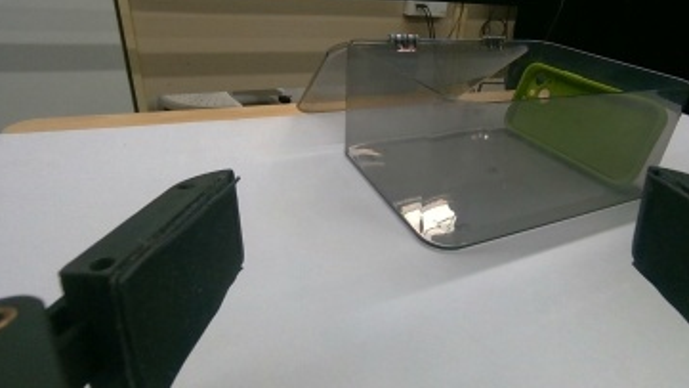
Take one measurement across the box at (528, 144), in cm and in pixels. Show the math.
Physical span: about 25.1 cm
Edges: (346, 140), (663, 147)
Span in the image = sqrt((663 - 346)^2 + (147 - 140)^2) = 317 px
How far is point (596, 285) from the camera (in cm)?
24.4
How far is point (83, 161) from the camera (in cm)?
31.8
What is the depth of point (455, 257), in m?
0.256
